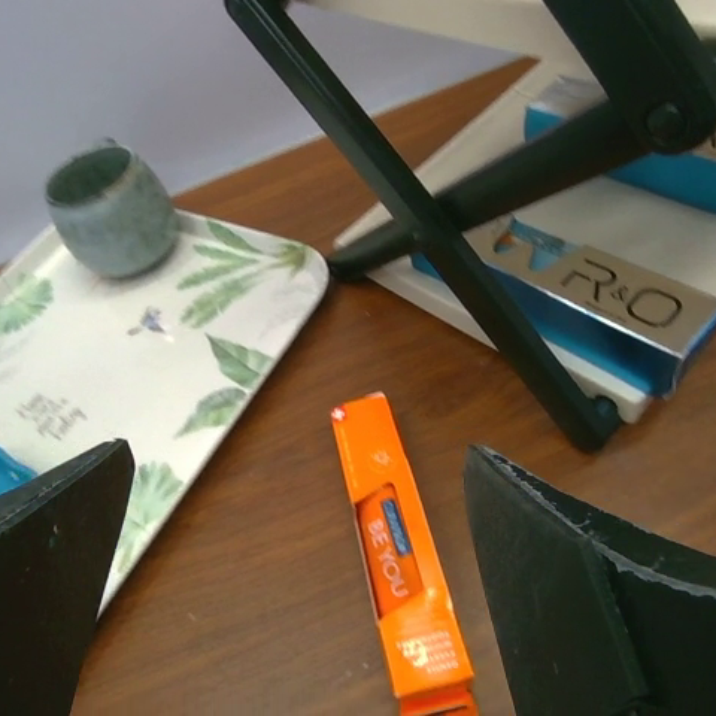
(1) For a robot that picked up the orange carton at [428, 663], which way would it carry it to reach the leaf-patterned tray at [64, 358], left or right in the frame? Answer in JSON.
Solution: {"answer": "left"}
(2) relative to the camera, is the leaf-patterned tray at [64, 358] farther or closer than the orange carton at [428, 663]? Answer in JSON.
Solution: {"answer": "farther"}
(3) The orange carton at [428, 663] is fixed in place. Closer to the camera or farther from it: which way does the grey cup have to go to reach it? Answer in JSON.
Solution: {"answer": "closer"}
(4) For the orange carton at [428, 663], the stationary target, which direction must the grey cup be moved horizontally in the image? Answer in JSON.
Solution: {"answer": "right"}
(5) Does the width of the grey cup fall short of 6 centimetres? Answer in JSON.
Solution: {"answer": false}
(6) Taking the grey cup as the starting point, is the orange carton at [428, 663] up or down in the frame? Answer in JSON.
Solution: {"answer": "down"}
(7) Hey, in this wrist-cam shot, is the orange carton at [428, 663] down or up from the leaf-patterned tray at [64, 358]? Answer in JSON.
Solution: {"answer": "down"}
